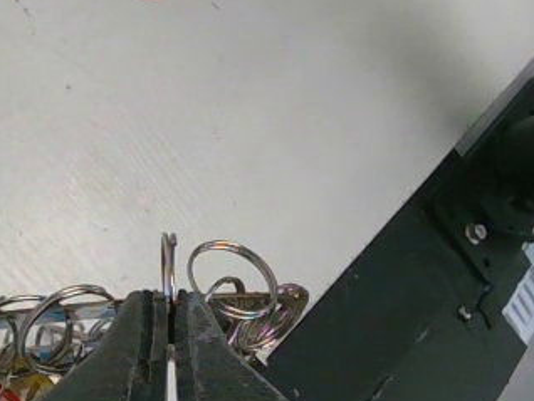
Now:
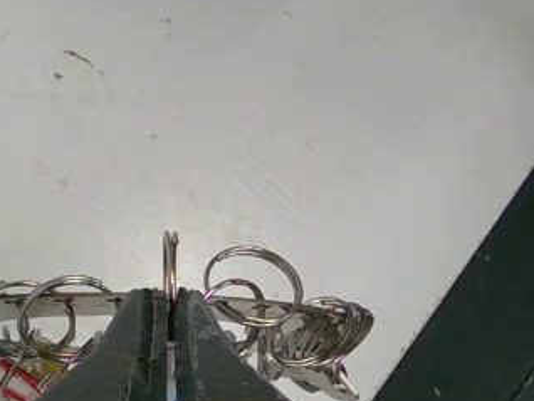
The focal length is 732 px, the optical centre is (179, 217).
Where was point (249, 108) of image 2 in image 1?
[165, 84]
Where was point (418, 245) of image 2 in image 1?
[300, 250]
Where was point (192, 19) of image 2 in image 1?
out of view
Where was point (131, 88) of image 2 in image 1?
[53, 33]
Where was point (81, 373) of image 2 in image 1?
on the gripper
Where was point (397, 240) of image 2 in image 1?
[281, 242]
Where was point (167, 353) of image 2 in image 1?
on the gripper
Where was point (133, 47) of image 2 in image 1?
out of view
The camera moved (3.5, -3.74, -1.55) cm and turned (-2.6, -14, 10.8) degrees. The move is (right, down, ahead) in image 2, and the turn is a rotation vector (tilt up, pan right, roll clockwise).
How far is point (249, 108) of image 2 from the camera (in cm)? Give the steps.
In image 1: (165, 84)
Lens distortion: small
With the camera's turn undone = (165, 84) rotated by (2.6, 14, -10.8) degrees = (317, 34)
Disparity in y = 34 - 108 = -74 px
Pixels from centre = 34 - 217 = -183 px
Depth = (focal length * move down - pixels from centre * move ahead) / disparity = (732 * (-3.74) - (-183) * (-1.55)) / (-74) = (-2737.68 - 283.65) / (-74) = -3021.33 / (-74) = 40.8 cm
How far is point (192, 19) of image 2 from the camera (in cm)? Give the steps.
In image 1: out of view, so can't triangulate
Estimated depth ~ 42.1 cm
